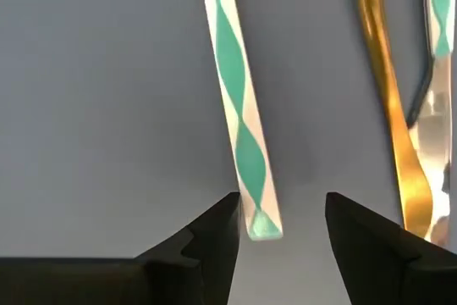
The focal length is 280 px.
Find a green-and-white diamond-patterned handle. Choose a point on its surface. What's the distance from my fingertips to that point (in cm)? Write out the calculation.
Where the fingertips would meet: at (282, 203), depth: about 11.0 cm
Green-and-white diamond-patterned handle: at (256, 180), depth: about 11.3 cm
Forward = object depth - fingertip depth = 11.3 - 11.0 = 0.3 cm
Right of the fingertips: about -1.1 cm
Down from the fingertips: about -0.9 cm
Distance = sqrt(forward^2 + right^2 + down^2) = sqrt(0.3^2 + (-1.1)^2 + (-0.9)^2) = 1.5 cm
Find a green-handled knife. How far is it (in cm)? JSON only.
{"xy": [430, 115], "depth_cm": 11.4}
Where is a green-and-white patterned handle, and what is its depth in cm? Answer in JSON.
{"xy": [437, 37], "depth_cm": 10.0}
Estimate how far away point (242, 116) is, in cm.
10.3
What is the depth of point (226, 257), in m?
0.079
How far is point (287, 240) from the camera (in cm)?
14.0
